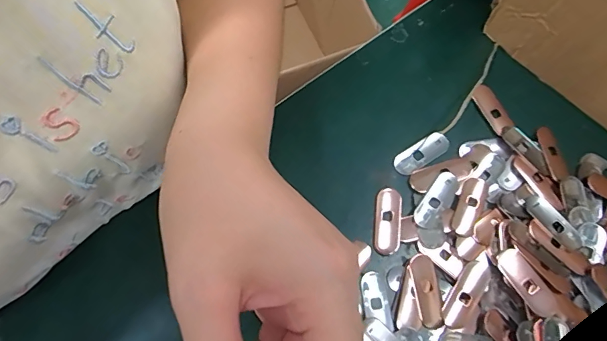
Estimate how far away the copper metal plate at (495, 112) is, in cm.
34.9
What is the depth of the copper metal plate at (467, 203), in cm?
31.8
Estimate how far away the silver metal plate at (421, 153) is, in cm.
33.6
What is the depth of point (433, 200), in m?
0.318
